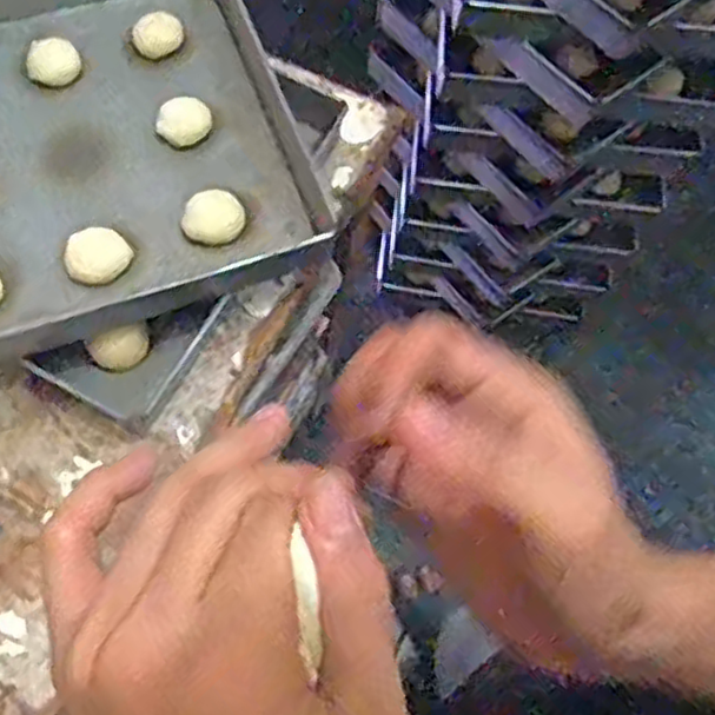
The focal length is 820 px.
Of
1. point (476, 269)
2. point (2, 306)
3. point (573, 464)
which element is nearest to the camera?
point (573, 464)

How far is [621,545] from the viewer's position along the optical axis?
0.939ft

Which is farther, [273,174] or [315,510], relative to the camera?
[273,174]

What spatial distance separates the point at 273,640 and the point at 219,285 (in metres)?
0.601

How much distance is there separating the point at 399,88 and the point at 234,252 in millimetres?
721

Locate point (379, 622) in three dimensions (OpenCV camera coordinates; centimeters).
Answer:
(0.5, 6.9, 22.3)

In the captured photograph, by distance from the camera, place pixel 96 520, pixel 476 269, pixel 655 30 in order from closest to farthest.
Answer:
1. pixel 96 520
2. pixel 655 30
3. pixel 476 269

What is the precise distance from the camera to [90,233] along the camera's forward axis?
2.416 ft

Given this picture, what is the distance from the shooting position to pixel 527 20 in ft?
3.457

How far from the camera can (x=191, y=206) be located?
753 millimetres

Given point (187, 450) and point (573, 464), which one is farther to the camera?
point (187, 450)

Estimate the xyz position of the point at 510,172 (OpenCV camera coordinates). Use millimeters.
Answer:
(236, -289, 1284)

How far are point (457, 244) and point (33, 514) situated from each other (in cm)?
95.6

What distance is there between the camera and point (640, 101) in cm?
112.9

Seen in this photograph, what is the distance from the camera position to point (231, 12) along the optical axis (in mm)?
850

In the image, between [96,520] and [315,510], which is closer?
[315,510]

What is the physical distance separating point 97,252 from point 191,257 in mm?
90

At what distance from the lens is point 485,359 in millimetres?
305

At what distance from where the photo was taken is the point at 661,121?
1.155 metres

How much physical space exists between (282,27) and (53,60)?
70.8 centimetres

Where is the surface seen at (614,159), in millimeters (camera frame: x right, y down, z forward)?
(381, -298, 1251)

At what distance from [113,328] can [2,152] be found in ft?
0.733

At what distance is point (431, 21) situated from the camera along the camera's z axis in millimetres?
1226
